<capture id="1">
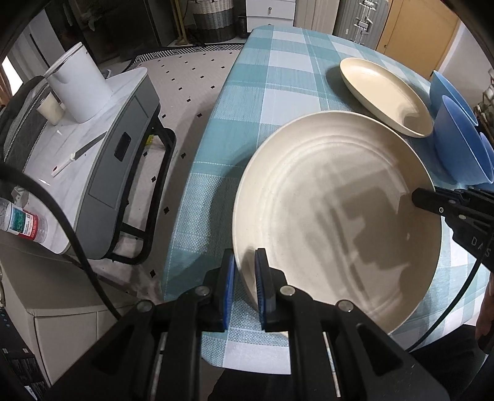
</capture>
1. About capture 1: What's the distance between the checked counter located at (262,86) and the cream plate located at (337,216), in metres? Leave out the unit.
0.196
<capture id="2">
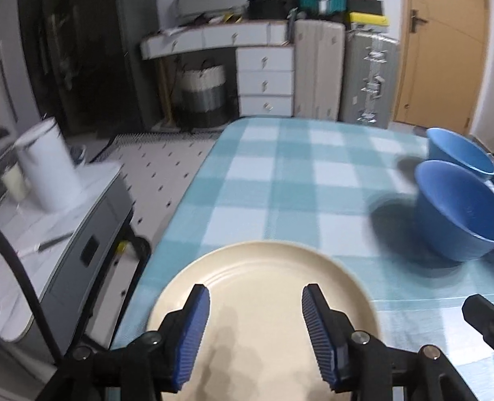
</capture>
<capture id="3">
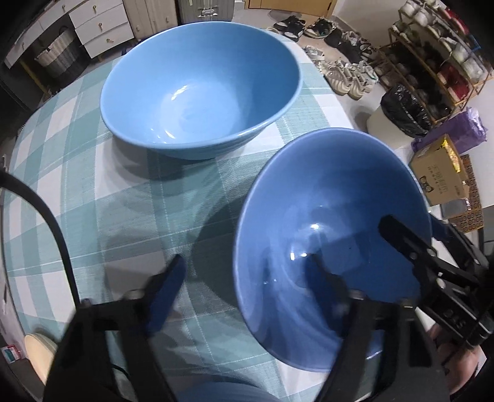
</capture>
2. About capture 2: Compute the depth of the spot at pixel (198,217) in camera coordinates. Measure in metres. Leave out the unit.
0.342
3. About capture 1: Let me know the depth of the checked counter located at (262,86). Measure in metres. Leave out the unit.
0.224
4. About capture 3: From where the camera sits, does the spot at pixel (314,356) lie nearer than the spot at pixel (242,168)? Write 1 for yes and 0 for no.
1
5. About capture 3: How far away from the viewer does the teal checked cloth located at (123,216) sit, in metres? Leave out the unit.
0.170
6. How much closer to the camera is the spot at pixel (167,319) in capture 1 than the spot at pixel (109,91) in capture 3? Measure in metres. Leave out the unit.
0.043
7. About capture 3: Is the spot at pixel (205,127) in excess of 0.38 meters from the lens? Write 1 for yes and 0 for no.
0
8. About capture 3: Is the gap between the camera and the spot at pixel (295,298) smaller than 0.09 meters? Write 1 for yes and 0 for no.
0
